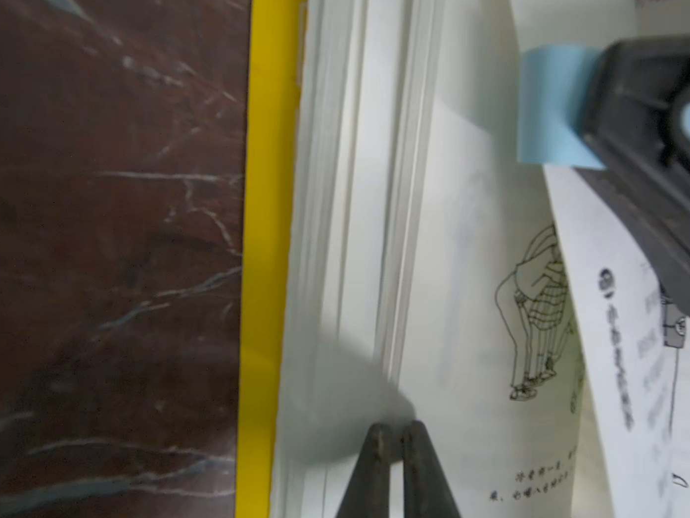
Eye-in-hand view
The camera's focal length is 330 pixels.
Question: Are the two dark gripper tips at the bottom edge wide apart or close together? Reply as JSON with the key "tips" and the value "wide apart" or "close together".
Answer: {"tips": "close together"}

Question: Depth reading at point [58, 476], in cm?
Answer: 8.7 centimetres or so.

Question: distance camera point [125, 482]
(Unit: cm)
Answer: 9.3 centimetres, roughly.

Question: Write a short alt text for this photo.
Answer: Black tool with a blue pad at a book's lifted page

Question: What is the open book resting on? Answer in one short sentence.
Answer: The book is on a dark reddish-brown surface with pale, marble-like veins.

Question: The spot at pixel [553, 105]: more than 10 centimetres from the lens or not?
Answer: no

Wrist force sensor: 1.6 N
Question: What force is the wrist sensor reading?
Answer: 1.6 N

